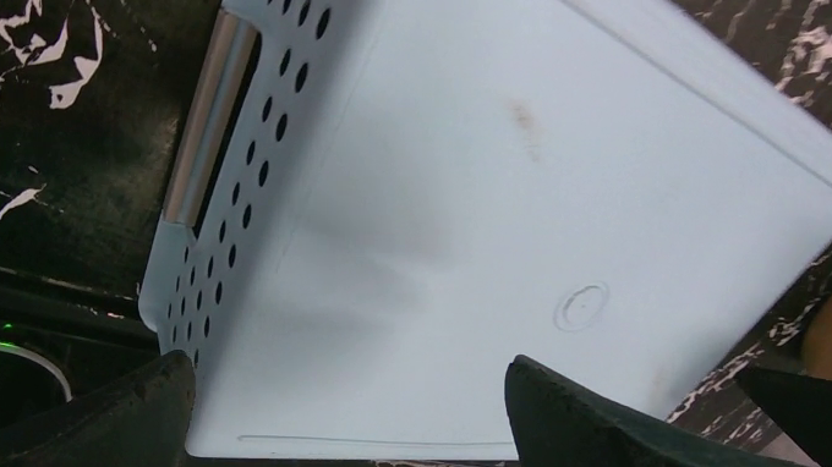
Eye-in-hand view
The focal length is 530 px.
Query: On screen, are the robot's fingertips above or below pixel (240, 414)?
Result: Above
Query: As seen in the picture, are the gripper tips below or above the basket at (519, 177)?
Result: Below
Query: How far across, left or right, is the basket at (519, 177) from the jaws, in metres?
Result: right: 0.052
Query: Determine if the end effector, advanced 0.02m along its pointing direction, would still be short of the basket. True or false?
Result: True
